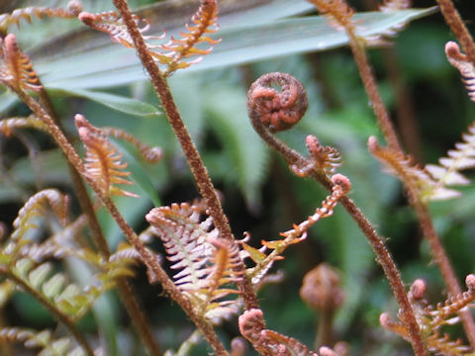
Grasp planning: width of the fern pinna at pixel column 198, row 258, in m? 0.020 m
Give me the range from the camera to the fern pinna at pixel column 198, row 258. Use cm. The fern pinna at pixel column 198, row 258 sits about 30.0 cm away.
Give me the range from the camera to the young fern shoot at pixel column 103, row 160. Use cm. 28.4 cm or so.
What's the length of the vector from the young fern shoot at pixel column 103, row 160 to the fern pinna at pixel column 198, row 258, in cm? Approximately 4.4 cm.
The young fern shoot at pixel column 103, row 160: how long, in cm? Approximately 2.7 cm.
